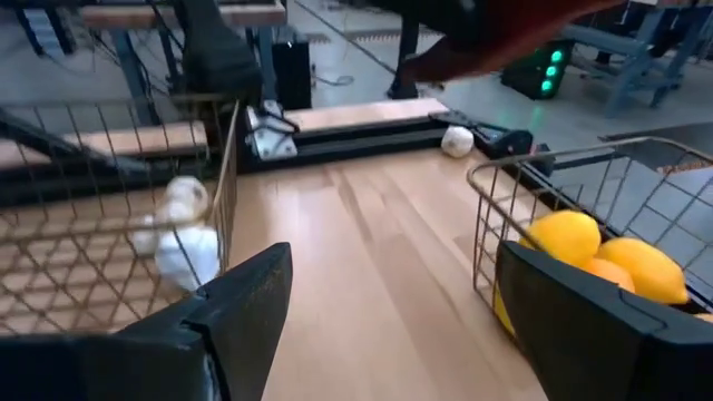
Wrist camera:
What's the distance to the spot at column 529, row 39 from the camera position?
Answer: 17.8 centimeters
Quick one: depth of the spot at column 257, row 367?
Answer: 8.1 centimeters
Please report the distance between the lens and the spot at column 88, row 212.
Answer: 42.3 centimeters
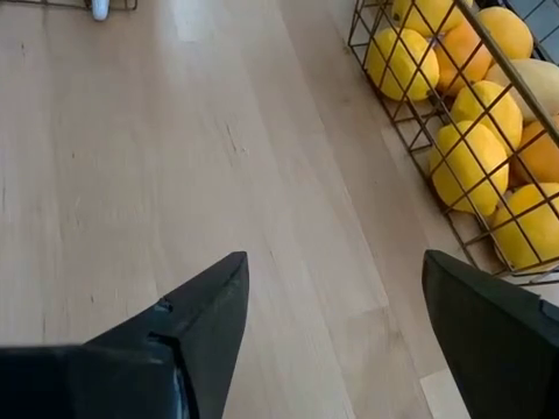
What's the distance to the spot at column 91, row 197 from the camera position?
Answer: 24.3 centimeters
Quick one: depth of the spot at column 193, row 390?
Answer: 6.8 centimeters
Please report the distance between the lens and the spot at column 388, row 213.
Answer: 28.6 centimeters
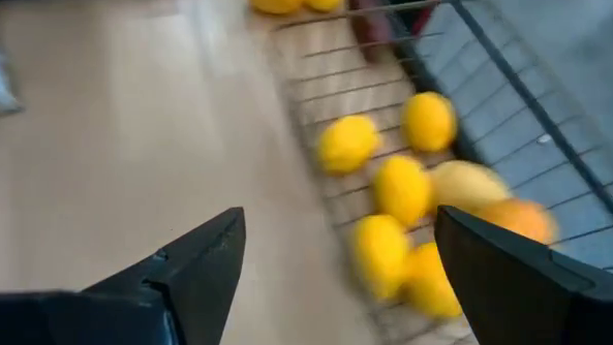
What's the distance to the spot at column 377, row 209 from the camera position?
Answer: 32.5 centimeters
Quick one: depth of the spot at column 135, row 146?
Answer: 33.3 centimeters
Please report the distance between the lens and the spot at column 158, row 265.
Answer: 6.8 centimeters
